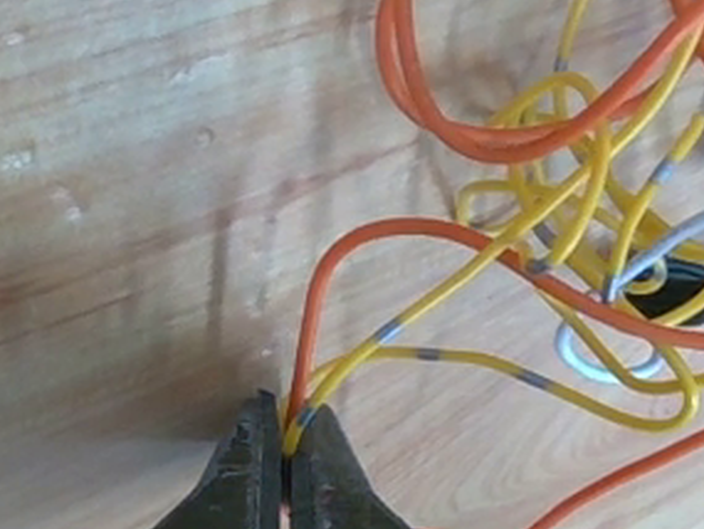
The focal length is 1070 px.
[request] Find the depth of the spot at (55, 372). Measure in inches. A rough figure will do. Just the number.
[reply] 5
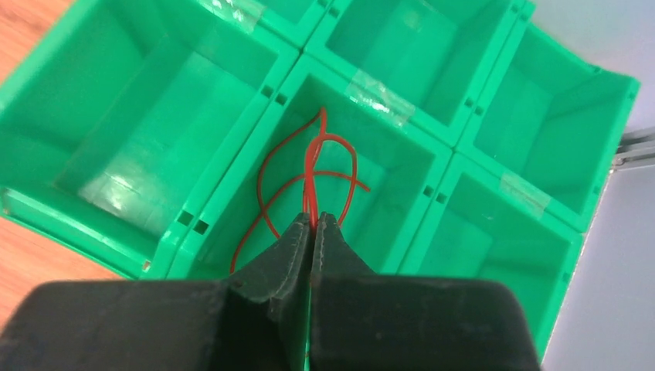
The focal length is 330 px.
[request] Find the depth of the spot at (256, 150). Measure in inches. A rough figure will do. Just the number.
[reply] 8
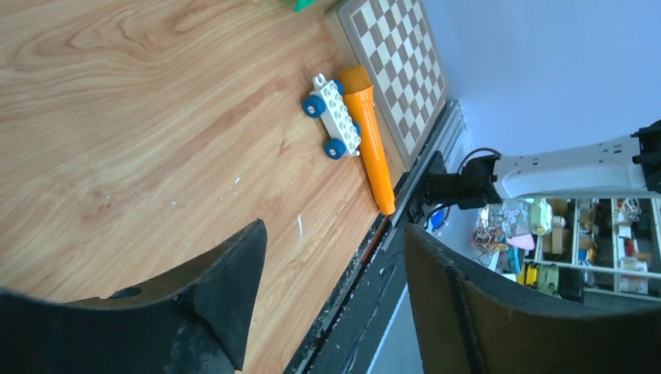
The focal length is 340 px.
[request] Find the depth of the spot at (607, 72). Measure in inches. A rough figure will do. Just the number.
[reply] 27
